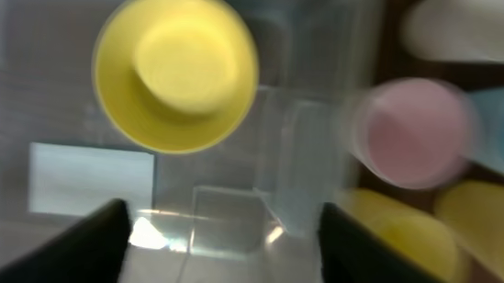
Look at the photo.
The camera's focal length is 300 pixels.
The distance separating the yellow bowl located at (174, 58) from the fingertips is 17 centimetres.
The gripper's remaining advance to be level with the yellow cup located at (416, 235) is 10 centimetres.
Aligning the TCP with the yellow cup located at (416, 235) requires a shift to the right.
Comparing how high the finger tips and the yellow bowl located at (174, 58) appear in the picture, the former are lower.
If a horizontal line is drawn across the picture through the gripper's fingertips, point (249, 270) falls below it.
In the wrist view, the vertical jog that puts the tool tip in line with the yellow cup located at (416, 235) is 11 centimetres down.
